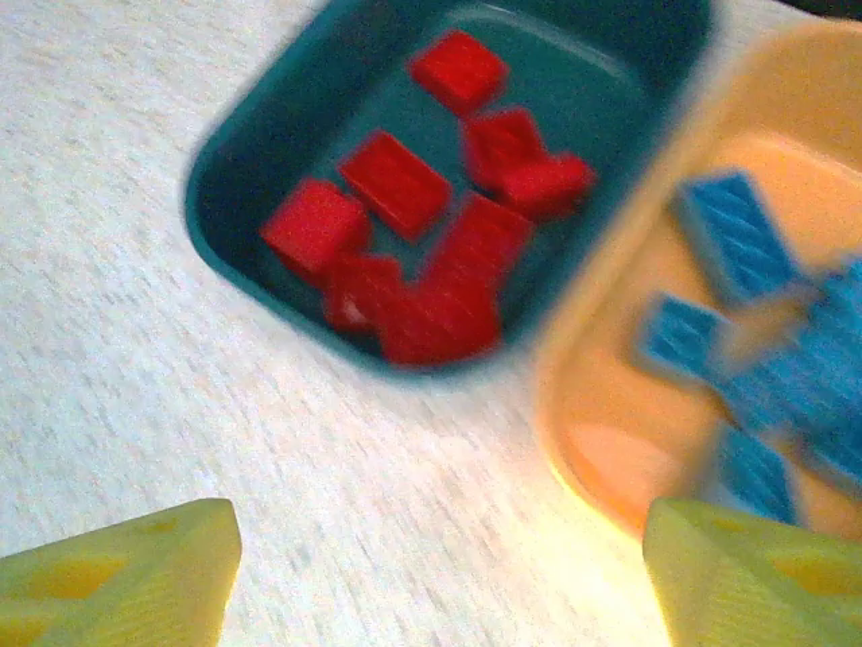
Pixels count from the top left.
Query: If you swept your gaze across the photo from one side edge to the other, which edge, left or right, should you start from to reach the blue bricks located at <734, 229> as late as possible?
Result: left
Query: Would turning the camera to the left make the teal tray located at <222, 189> drift toward the edge of the frame?
Result: no
Query: Does the left side of the frame lie nearer to the teal tray located at <222, 189> than the right side does?
Result: yes
